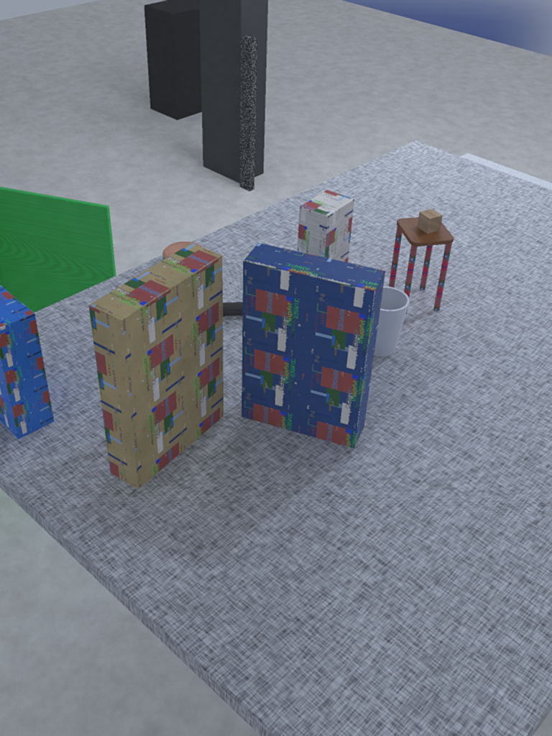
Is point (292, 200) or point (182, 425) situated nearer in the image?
point (182, 425)

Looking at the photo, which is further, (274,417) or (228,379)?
(228,379)

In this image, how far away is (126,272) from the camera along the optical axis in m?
1.603

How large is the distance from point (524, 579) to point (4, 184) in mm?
3206

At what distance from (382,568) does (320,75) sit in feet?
14.390

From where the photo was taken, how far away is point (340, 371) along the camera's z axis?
115.3 centimetres

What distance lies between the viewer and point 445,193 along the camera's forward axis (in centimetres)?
192.7

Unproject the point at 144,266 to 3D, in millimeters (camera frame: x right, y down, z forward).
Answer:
(-261, -203, 1622)

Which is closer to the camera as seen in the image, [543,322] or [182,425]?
[182,425]

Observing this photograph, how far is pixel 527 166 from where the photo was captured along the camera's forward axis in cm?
399.2

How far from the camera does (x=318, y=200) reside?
5.012 ft

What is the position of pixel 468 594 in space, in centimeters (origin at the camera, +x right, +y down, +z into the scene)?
(24.4, 28.5, 102.8)

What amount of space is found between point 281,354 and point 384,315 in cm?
25.5

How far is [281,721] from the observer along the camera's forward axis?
2.911 ft

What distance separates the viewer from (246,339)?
118.1 centimetres

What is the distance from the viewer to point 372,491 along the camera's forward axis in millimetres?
1161

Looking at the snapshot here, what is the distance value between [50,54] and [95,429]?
4.498 metres
